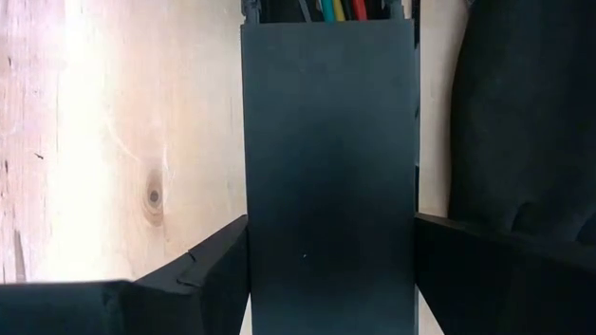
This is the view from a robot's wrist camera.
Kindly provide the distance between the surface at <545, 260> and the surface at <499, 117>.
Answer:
Around 9.0 cm.
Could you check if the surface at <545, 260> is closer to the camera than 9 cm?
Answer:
Yes.
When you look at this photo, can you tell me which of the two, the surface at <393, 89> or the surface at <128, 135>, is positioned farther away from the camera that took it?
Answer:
The surface at <128, 135>.
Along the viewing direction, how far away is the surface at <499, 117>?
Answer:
Around 12.2 cm.
